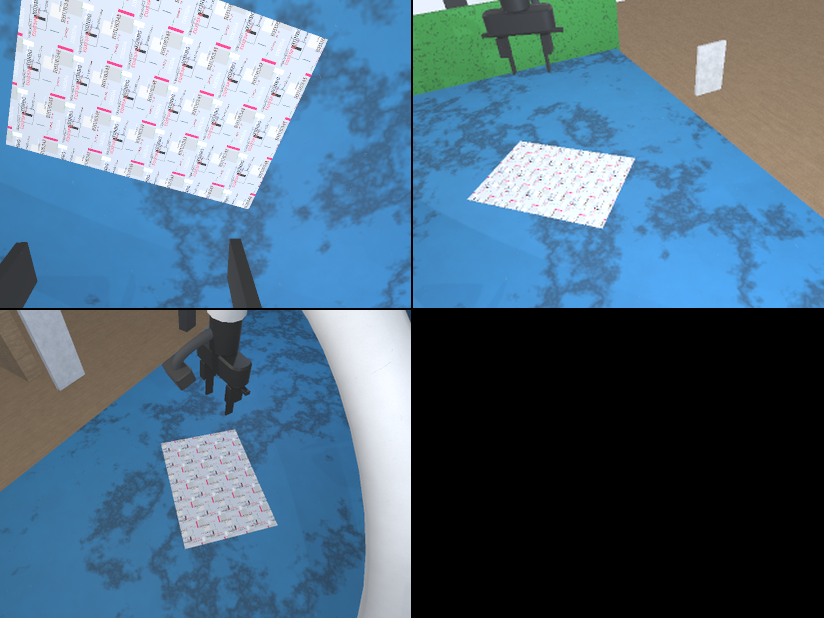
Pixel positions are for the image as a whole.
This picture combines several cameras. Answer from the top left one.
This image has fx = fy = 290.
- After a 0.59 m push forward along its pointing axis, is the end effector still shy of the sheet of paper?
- no
